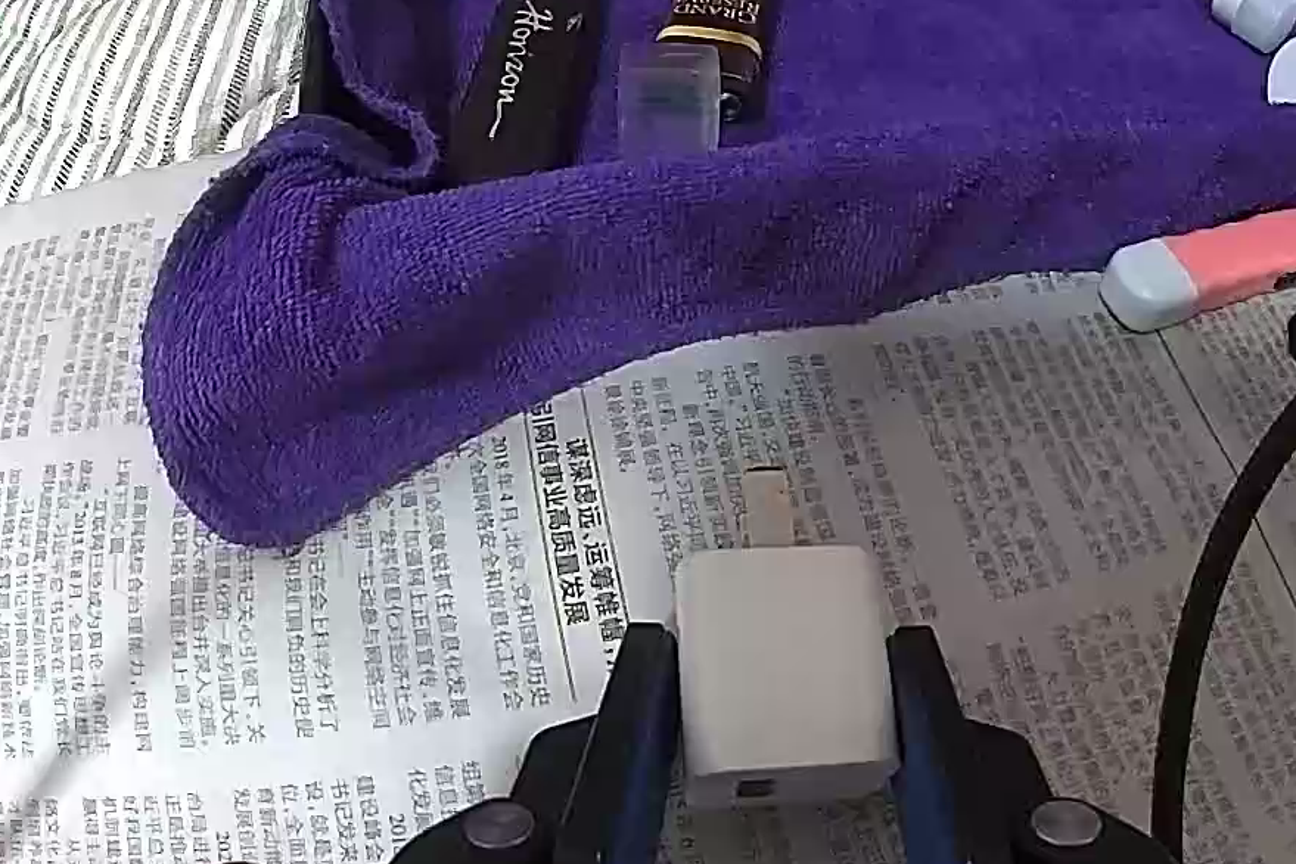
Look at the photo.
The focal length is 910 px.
How far from the striped bed cover at (53, 19) is the white charger at (786, 671), in inches?
Roughly 11.6 in
Can you estimate how wide the white charger at (786, 671) actually is, in inches?
Roughly 1.0 in
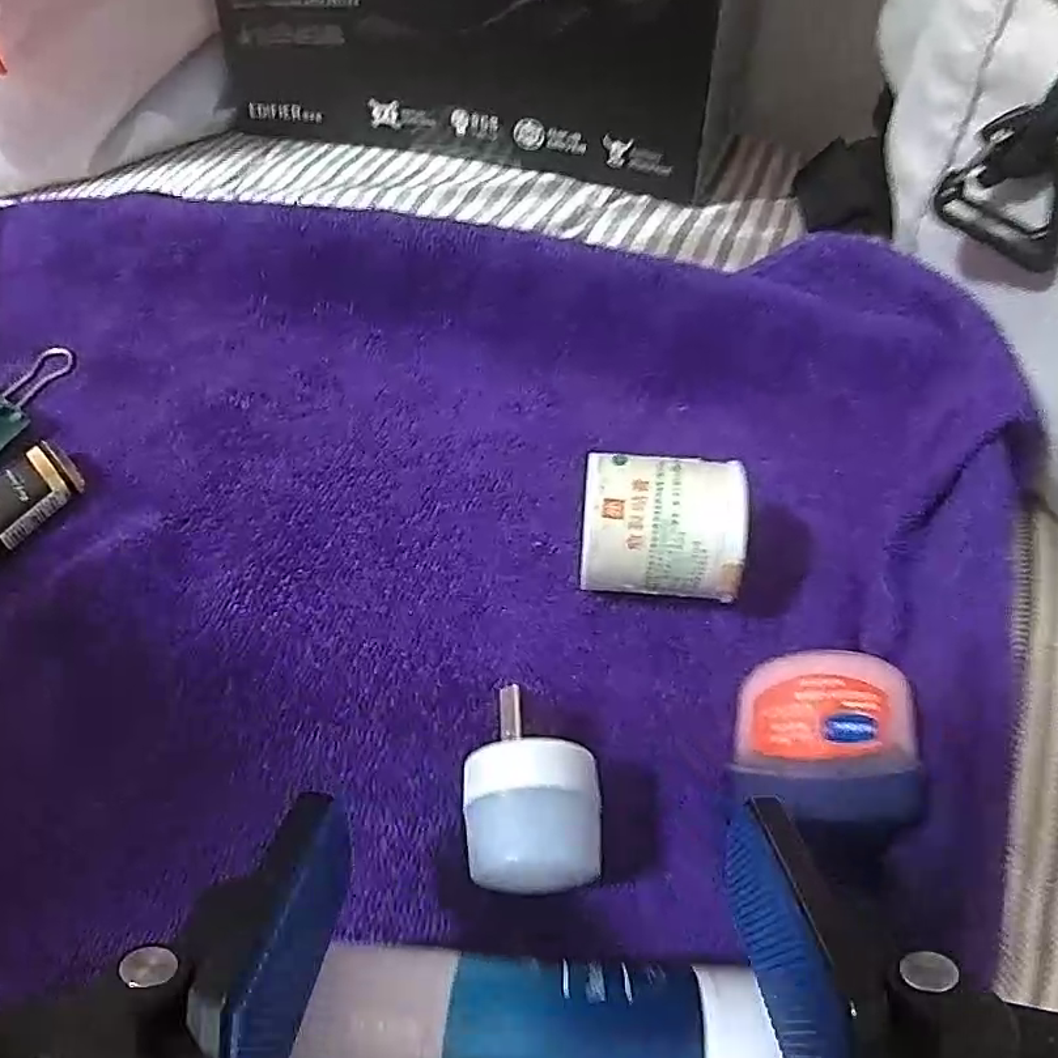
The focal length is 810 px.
Can you estimate how wide the white jar at (665, 525) actually is, in inches?
Roughly 1.3 in
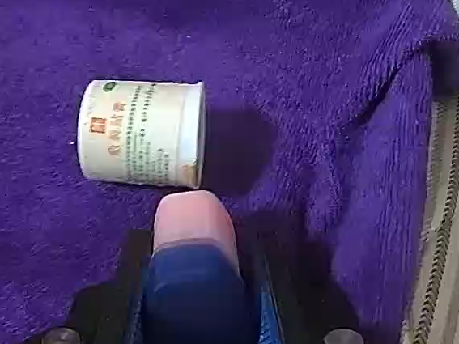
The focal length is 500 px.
Can you estimate how wide the jar at (142, 132) actually is, in inches?
Roughly 1.3 in
